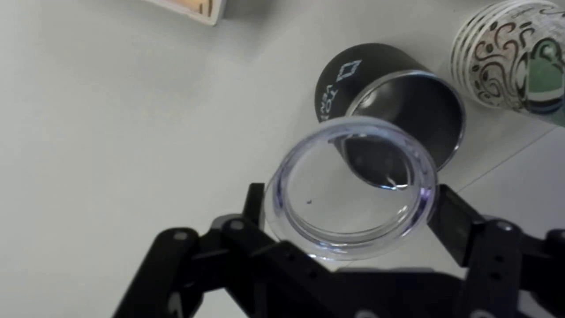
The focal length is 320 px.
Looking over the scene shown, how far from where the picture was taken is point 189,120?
300 millimetres

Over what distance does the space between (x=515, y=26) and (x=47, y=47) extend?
0.358 m

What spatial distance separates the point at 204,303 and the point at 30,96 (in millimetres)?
306

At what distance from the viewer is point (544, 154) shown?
36.0 cm

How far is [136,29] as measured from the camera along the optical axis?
0.260 m

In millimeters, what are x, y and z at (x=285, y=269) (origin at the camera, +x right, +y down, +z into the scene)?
(0, 29, 87)

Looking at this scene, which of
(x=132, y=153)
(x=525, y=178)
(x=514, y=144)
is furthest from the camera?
(x=525, y=178)

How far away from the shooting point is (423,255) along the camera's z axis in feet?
1.377

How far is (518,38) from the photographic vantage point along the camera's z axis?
229 millimetres

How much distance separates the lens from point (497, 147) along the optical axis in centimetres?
34.8

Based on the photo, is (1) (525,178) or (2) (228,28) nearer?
(2) (228,28)

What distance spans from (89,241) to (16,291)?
4.86 inches

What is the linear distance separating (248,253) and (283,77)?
217 mm

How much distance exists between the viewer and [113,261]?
1.227 feet

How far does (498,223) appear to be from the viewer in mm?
118

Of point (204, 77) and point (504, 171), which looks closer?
point (204, 77)

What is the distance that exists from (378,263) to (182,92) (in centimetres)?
31.3

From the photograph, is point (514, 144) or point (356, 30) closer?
point (356, 30)

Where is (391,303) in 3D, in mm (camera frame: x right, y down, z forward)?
(28, 37, 83)

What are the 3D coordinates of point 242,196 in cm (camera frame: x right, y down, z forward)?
(-4.5, 3.9, 34.7)

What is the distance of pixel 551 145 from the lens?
1.165 ft

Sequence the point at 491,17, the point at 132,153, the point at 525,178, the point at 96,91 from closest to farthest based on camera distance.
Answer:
the point at 491,17, the point at 96,91, the point at 132,153, the point at 525,178
